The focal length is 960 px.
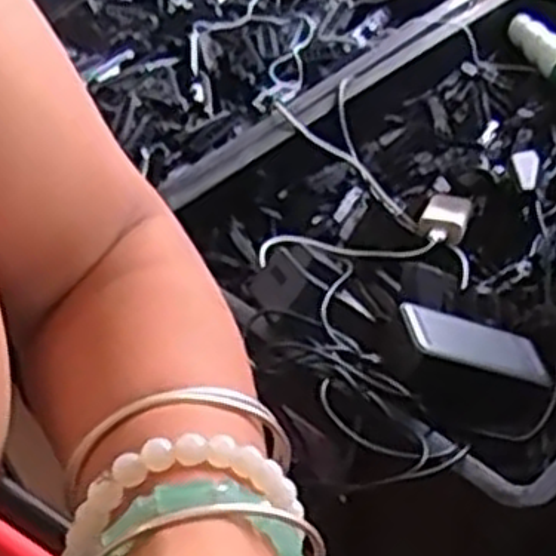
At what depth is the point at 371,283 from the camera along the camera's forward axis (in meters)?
0.816

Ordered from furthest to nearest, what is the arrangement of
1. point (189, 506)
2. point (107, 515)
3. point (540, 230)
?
point (540, 230), point (107, 515), point (189, 506)

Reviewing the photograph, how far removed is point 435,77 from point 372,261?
293mm

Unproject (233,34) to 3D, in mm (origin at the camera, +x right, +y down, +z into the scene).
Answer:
(-48, -272, 1103)

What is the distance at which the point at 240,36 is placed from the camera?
1.093 metres

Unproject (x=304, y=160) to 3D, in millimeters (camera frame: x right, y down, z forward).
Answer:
(26, -110, 915)

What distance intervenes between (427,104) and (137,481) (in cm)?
82.3

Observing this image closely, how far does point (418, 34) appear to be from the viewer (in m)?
1.029

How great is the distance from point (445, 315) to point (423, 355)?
61 mm

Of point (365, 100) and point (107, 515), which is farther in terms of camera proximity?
point (365, 100)

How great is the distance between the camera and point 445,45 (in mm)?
1032

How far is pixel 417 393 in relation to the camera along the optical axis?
2.124 feet

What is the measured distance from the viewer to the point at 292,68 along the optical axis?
1.038 m

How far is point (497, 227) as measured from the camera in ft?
2.838

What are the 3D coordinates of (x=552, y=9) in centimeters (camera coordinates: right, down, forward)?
(30.2, -29.6, 104.9)

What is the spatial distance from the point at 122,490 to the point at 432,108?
0.818 metres

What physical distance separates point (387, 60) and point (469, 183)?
0.622 feet

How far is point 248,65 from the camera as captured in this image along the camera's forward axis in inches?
41.07

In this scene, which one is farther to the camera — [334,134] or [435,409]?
[334,134]

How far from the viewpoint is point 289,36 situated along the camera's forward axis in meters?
1.092

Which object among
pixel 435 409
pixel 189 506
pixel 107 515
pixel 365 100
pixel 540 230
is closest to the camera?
pixel 189 506

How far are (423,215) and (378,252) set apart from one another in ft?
0.217

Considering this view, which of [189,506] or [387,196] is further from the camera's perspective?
[387,196]
